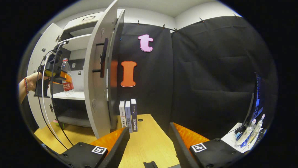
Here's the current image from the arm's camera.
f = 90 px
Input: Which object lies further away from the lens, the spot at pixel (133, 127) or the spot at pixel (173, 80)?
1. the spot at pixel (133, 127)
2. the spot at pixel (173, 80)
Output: 2. the spot at pixel (173, 80)
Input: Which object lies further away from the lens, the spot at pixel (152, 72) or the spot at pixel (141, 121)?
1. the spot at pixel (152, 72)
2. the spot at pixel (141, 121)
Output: 1. the spot at pixel (152, 72)
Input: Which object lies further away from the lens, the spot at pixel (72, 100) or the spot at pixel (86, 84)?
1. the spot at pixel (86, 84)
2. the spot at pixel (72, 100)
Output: 2. the spot at pixel (72, 100)
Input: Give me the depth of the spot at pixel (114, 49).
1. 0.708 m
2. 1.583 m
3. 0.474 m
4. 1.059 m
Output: 3. 0.474 m
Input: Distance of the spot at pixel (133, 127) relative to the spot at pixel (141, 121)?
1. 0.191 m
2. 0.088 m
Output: 1. 0.191 m
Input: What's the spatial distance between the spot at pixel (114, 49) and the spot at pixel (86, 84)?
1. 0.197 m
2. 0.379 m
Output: 2. 0.379 m
